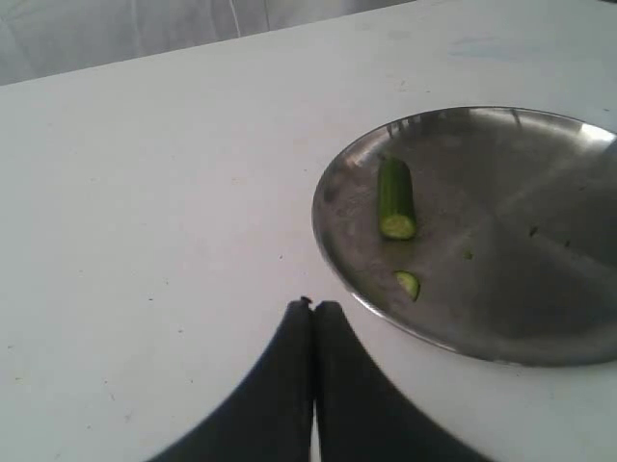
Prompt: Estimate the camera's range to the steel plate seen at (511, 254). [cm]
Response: 31

